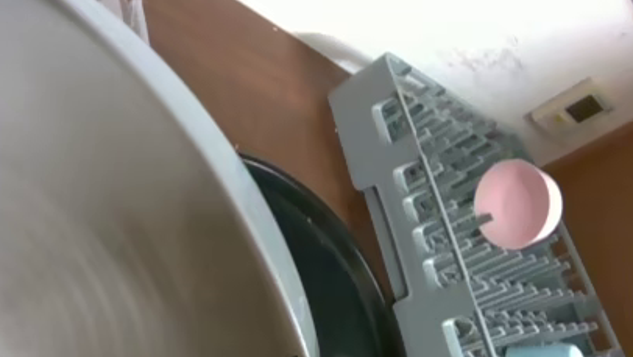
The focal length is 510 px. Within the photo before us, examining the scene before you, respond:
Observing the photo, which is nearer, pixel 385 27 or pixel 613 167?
pixel 385 27

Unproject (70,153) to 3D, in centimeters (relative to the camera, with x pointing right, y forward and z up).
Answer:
(-5.1, 10.7, 0.5)

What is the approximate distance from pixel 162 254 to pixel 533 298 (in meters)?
0.80

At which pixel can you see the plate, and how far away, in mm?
[10, 234], 118 mm

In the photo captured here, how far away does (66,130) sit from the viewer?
0.10 m

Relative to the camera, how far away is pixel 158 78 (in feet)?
0.28

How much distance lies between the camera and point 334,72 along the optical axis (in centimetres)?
77.3

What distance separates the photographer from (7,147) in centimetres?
11.1

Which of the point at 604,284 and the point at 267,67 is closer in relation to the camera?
the point at 267,67

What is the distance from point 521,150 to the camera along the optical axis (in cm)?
100.4

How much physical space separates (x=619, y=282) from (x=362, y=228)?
0.63 meters

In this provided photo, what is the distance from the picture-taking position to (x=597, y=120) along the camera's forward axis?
1017mm

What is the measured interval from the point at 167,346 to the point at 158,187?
0.04m

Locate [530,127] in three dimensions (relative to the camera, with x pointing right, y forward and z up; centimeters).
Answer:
(42.9, 101.0, 10.2)

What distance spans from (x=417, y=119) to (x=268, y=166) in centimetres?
37.7

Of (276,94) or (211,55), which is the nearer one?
(211,55)

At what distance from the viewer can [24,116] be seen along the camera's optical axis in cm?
10.6

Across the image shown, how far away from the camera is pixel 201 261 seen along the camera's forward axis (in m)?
0.10
